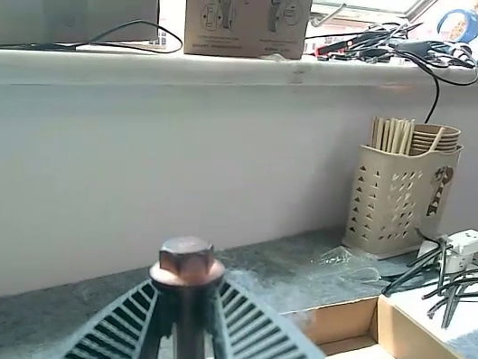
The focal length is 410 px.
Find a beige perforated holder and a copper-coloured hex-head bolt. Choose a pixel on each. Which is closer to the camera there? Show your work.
Beige perforated holder: at (400, 192), depth ~ 58.9 cm
Copper-coloured hex-head bolt: at (187, 262), depth ~ 11.9 cm
Comparison: 11.9 < 58.9
Answer: copper-coloured hex-head bolt
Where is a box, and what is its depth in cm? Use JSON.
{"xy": [221, 27], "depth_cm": 49.9}
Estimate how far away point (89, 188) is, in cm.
47.5
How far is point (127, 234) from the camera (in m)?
0.522
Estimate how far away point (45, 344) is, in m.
0.405
